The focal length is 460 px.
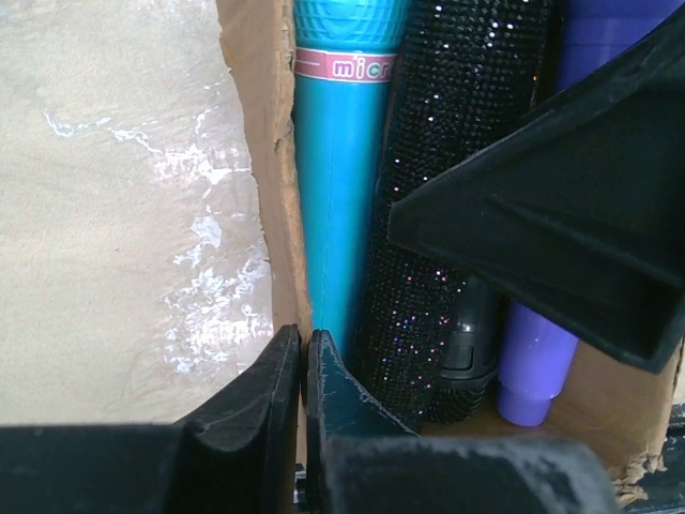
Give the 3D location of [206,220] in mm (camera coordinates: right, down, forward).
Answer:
(-82, -22, 275)

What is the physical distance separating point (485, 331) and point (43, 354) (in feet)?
0.857

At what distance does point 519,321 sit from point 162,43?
23.5cm

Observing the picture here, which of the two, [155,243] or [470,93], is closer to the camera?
[470,93]

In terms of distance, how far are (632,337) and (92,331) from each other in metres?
0.283

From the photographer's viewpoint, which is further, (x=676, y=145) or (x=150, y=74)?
(x=150, y=74)

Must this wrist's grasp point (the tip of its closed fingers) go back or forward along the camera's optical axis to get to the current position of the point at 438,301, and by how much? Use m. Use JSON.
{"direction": "forward", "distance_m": 0.029}

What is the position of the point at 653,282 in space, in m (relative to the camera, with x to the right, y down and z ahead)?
(0.071, 0.006, 0.106)

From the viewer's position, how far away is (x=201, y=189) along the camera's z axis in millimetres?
271

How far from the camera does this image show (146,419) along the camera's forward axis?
298 millimetres

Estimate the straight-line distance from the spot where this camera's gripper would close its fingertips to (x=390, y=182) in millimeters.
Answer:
59

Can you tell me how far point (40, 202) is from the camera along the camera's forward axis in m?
0.260

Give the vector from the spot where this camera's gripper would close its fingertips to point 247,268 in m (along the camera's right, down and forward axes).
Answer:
(-0.048, -0.018, 0.137)

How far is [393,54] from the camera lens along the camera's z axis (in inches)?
5.89

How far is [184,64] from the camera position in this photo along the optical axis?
256mm

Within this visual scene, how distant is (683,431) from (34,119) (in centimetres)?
49.5

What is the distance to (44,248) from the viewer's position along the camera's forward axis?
26.6 cm

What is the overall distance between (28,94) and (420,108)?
0.225 m

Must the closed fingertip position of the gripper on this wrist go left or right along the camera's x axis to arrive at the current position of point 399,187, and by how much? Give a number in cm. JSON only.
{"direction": "right", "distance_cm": 3.1}

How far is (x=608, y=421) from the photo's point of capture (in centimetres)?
19.5

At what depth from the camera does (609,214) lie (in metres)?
0.110

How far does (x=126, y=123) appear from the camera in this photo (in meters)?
0.258

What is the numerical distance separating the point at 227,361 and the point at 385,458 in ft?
0.921

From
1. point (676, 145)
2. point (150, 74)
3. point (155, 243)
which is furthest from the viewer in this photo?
point (155, 243)

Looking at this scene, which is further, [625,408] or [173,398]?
[173,398]

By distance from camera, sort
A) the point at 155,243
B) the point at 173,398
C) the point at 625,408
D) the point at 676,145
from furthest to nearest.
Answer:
the point at 173,398, the point at 155,243, the point at 625,408, the point at 676,145

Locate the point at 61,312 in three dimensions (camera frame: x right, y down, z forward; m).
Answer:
(-0.172, 0.034, 0.275)
